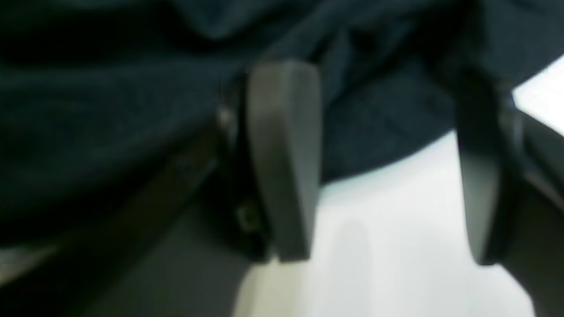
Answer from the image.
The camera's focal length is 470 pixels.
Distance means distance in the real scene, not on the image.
Prompt: Report the point-to-point distance between the spot at pixel <371, 113> and the spot at pixel <474, 111>.
Response: That's roughly 5.6 centimetres.

Prompt: Depth to the spot at pixel <218, 287>, please.
Response: Roughly 8.7 centimetres.

Prompt: Which lies at a shorter distance from the camera: the spot at pixel <474, 111> or the spot at pixel <398, 155>?
Response: The spot at pixel <474, 111>, by the look of it.

Prompt: I want to know how far the spot at pixel <13, 168> is from the spot at pixel <223, 139>.
Response: 8.6 centimetres

Prompt: What's the z-distance of the spot at pixel <223, 139> from the camera?
Response: The depth is 8.6 centimetres.

